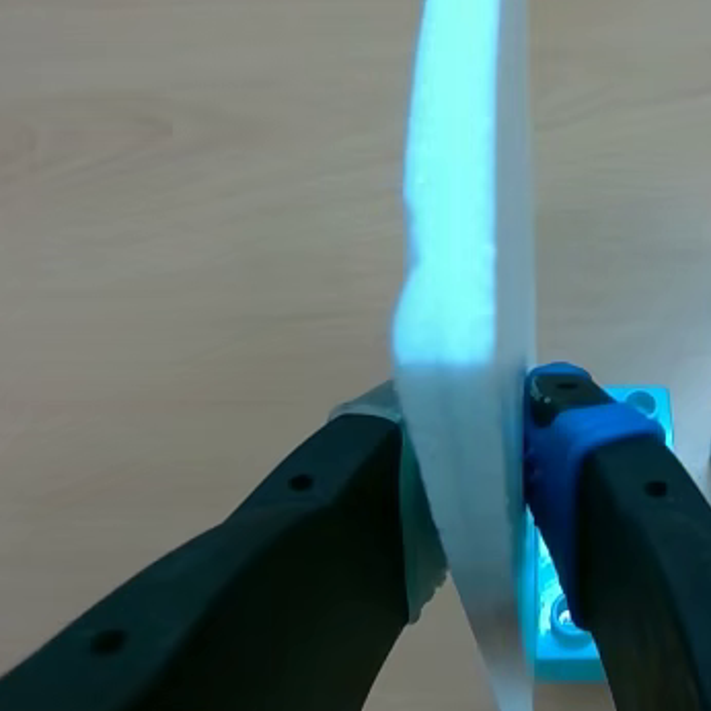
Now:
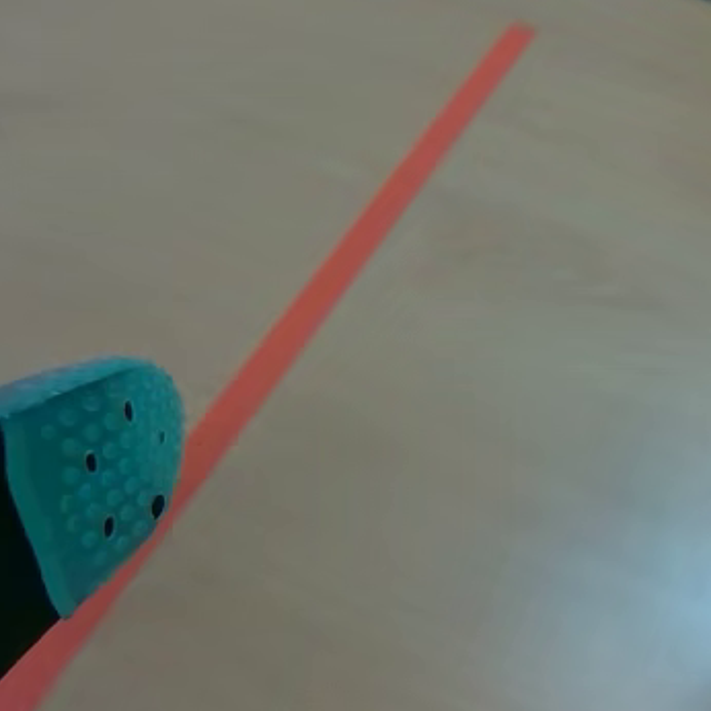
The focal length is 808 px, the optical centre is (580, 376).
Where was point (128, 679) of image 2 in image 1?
out of view
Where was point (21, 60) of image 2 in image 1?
out of view
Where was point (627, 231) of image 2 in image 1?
[197, 55]
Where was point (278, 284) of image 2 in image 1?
out of view
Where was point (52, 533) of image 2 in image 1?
on the gripper
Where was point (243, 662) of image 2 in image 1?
out of view
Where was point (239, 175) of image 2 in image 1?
out of view
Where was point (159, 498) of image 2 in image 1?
on the gripper
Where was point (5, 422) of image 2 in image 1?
on the gripper
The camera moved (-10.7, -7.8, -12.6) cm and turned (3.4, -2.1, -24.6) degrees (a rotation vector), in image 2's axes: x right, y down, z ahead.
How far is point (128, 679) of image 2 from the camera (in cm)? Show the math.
In image 1: out of view, so can't triangulate
Estimated depth: about 30.5 cm
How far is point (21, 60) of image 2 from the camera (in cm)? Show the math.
In image 1: out of view, so can't triangulate
Estimated depth: about 49.6 cm
